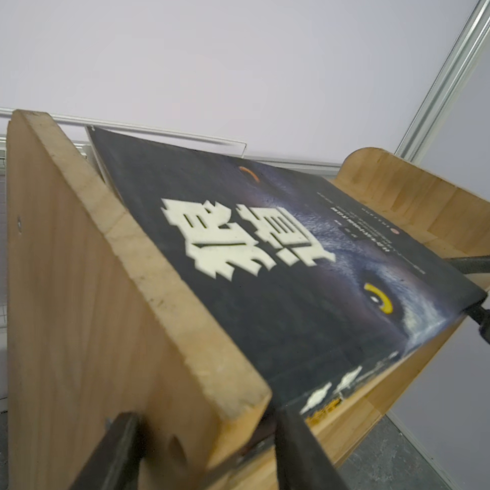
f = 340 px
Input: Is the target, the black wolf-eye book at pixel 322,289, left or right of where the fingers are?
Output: Right.
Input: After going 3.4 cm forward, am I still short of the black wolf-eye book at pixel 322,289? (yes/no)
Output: Yes.
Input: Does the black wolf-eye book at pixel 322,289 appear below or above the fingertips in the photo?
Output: Above.
